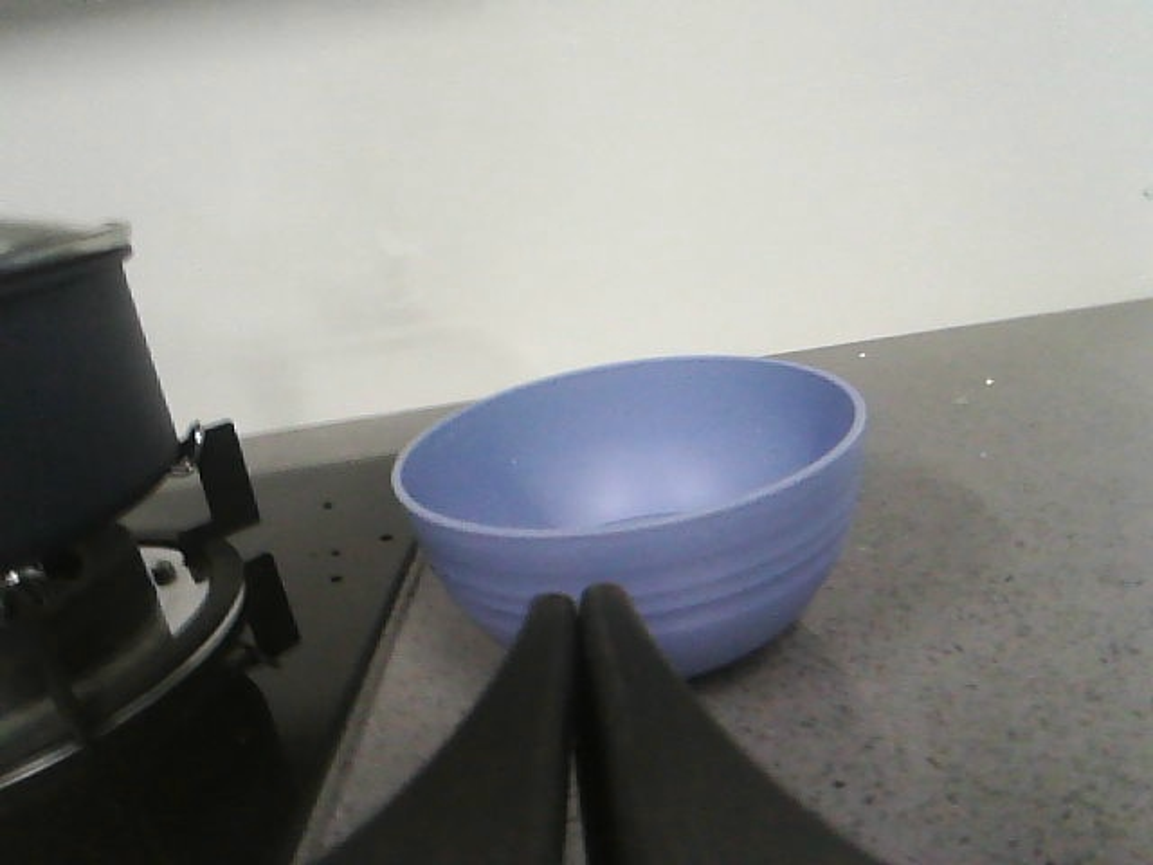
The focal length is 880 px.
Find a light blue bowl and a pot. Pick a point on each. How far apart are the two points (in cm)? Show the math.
Light blue bowl: at (690, 482), depth ≈ 34.7 cm
Pot: at (90, 442), depth ≈ 29.2 cm
Difference in the image plane ≈ 20.5 cm
Depth difference = 34.7 - 29.2 = 5.5 cm
Distance = √(difference in the image plane² + depth difference²) = √(20.5² + 5.5²) = 21.2 cm
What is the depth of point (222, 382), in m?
0.608
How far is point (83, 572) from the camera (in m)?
0.310
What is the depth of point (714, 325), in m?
0.601
